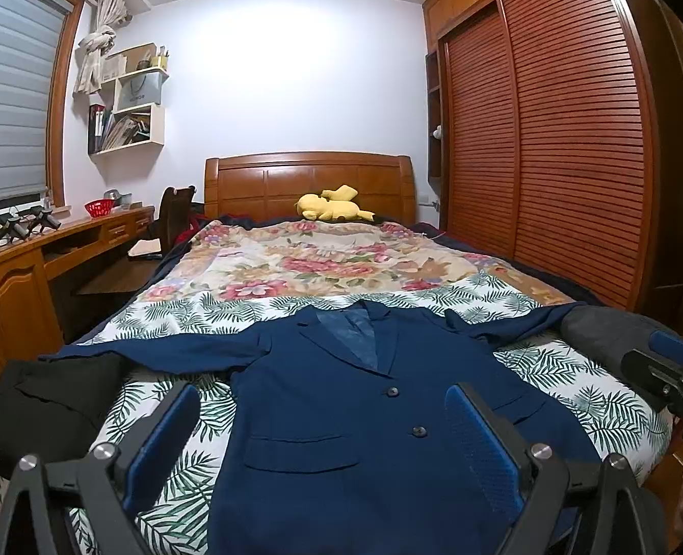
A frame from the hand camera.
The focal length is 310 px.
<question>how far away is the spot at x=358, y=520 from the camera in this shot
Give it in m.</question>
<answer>Its depth is about 0.236 meters.</answer>
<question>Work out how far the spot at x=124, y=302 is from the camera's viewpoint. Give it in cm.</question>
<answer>It's about 115.6 centimeters away.</answer>
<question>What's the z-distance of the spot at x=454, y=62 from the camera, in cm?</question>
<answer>I'd say 154.1 centimeters.</answer>
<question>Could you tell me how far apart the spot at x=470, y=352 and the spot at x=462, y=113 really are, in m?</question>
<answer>It's about 1.622 meters.</answer>
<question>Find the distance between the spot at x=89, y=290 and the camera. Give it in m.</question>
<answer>Its depth is about 1.139 meters.</answer>
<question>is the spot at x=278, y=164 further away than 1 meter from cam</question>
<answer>yes</answer>
